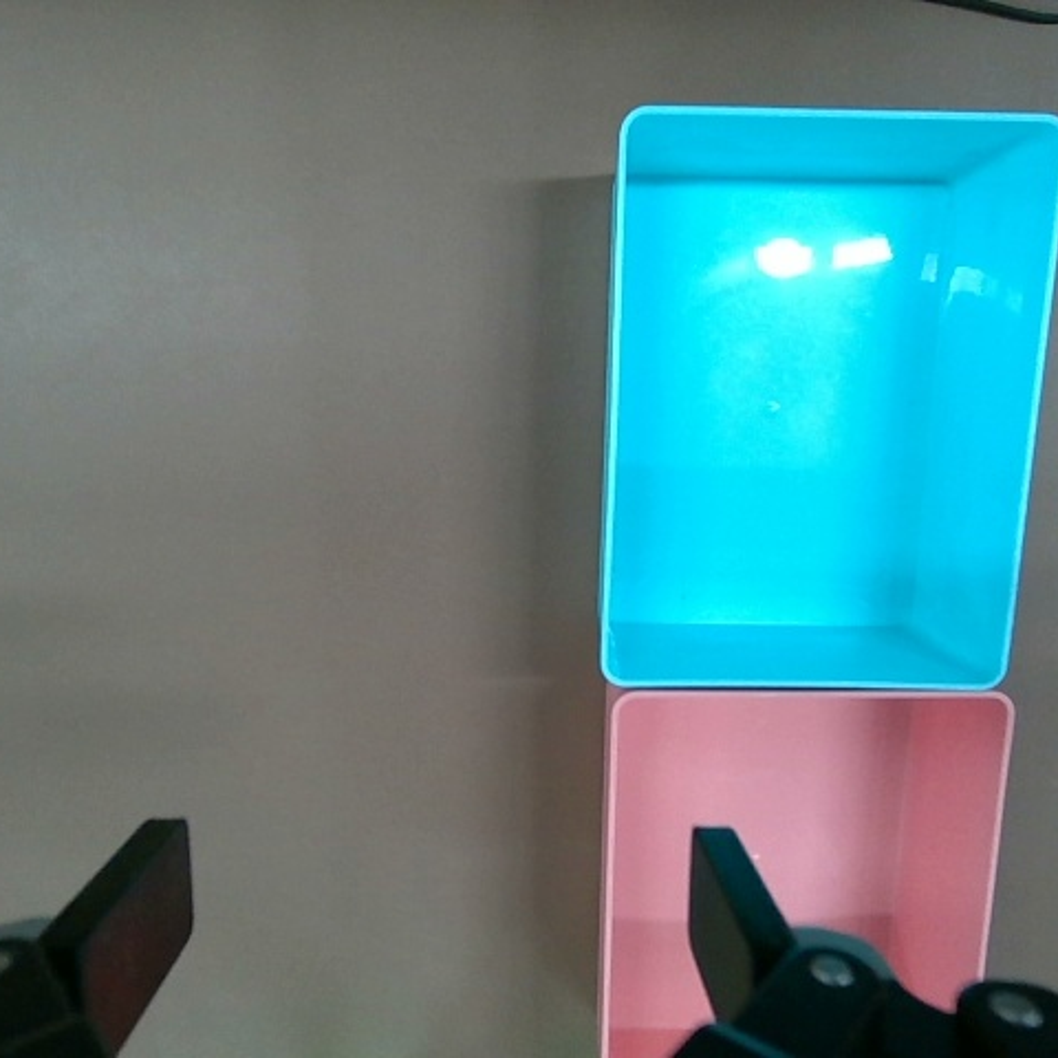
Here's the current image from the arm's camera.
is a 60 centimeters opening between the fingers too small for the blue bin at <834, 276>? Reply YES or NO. NO
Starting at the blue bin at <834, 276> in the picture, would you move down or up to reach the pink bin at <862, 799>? Down
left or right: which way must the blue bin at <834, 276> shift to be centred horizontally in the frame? Left
